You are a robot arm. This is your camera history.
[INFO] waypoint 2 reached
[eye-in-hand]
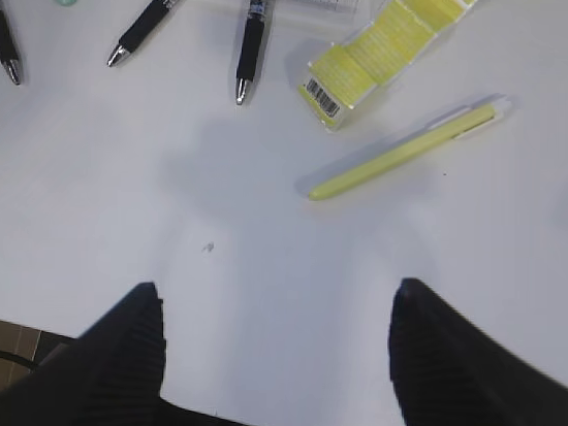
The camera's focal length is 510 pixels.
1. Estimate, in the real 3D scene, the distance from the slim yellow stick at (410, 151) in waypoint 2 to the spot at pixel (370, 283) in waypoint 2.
Somewhere around 8.1 cm.
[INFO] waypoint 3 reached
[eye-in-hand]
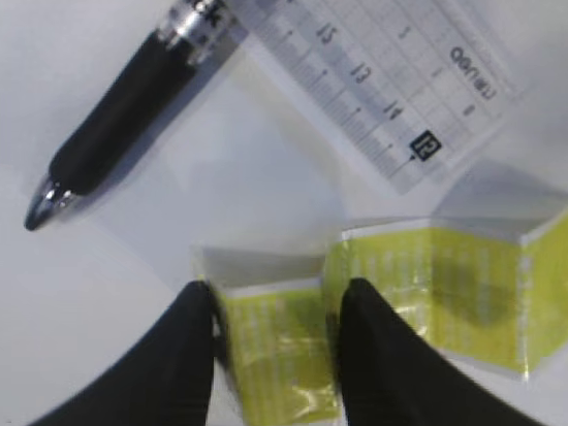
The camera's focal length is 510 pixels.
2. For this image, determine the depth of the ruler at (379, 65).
9.7 cm or so.
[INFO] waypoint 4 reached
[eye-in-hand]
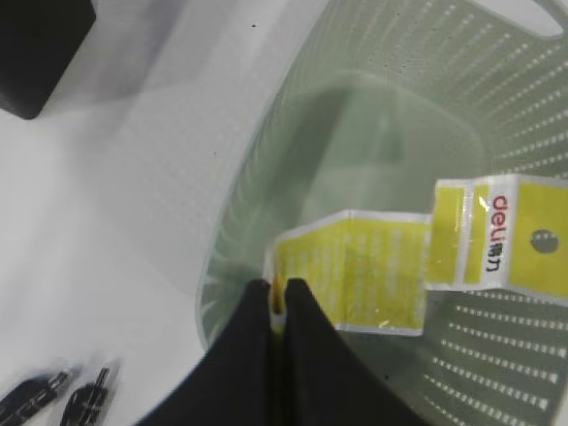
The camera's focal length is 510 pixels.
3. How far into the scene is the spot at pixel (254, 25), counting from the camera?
Its depth is about 30.8 cm.
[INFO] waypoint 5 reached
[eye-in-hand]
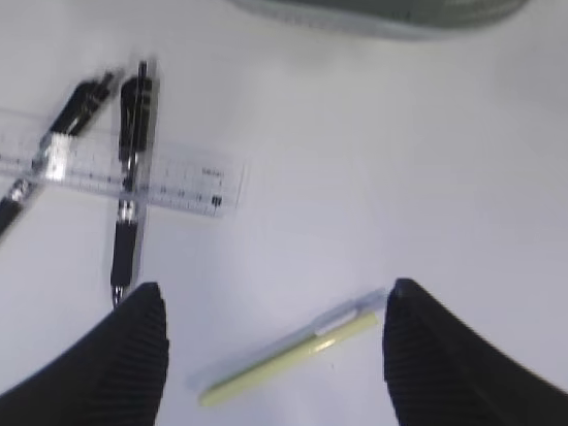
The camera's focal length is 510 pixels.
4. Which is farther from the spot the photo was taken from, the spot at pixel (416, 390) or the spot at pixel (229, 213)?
It would be the spot at pixel (229, 213).
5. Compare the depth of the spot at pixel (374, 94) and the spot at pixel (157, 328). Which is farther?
The more distant is the spot at pixel (374, 94).
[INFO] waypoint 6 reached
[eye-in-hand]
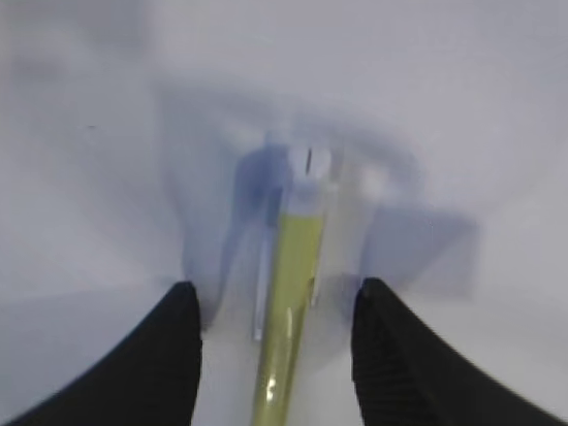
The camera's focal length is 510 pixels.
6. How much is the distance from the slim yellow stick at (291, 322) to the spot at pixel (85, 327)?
About 5.3 cm.
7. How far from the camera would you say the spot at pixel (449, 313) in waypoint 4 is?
About 28.4 cm from the camera.
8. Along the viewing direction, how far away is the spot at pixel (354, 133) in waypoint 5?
Roughly 28.7 cm from the viewpoint.
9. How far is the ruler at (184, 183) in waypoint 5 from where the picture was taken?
The depth is 27.8 cm.
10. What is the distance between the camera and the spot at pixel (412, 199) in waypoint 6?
Looks like 11.6 cm.
